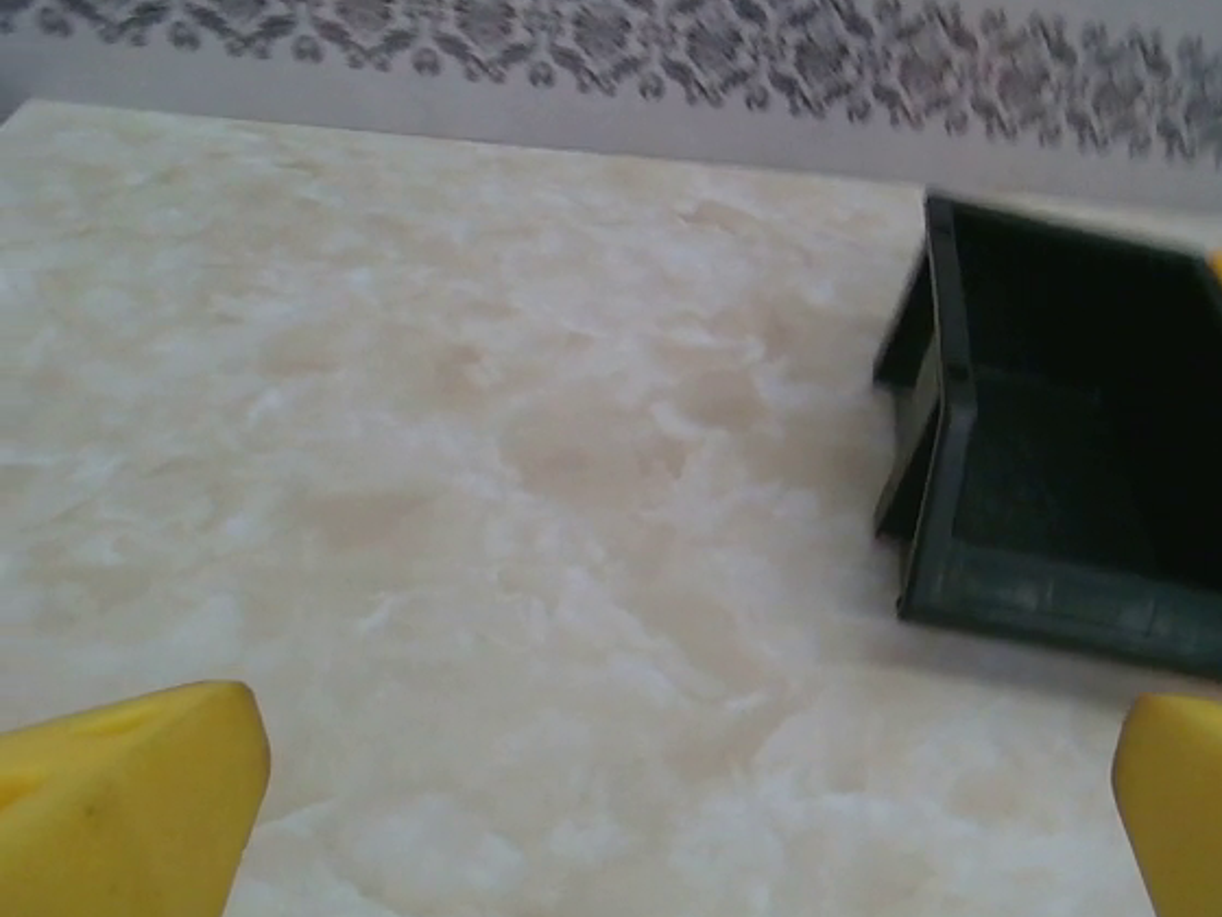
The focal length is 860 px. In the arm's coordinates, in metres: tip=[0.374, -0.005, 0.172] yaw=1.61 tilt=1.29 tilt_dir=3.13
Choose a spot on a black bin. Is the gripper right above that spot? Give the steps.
Black bin: at (1107, 487)
Where the gripper would land: below the picture
Offset right in the picture ≈ 0.202 m
Offset up in the picture ≈ 0.197 m
Picture right, in the arm's axes = (cos(yaw), sin(yaw)) = (cos(1.61), sin(1.61)) = (-0.039, 0.999)
Picture up, in the arm's axes = (-sin(yaw), cos(yaw)) = (-0.999, -0.039)
Move = offset right * picture right + offset up * picture up = 0.202 * (-0.039, 0.999) + 0.197 * (-0.999, -0.039) = (-0.205, 0.194) m
New position = tip + move = (0.374, -0.005) + (-0.205, 0.194) = (0.169, 0.189) m
Length of the move = sqrt((-0.205)^2 + 0.194^2) = 0.282 m
Lined up (within 0.02 m)? 0.282 >= 0.02, so no
